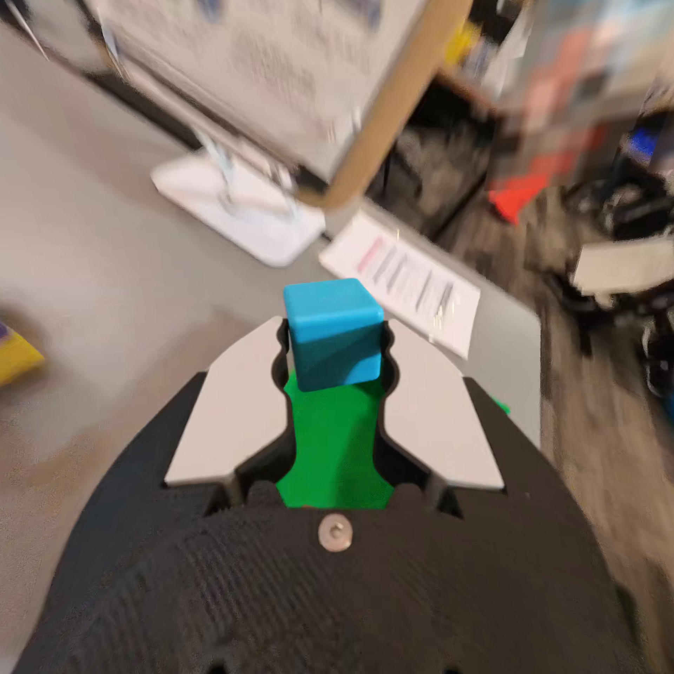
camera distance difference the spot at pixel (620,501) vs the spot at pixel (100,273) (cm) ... 105.6
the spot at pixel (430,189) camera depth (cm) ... 233.1
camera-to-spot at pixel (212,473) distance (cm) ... 6.3
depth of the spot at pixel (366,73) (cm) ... 24.1
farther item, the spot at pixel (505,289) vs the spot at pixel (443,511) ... spot at pixel (505,289)
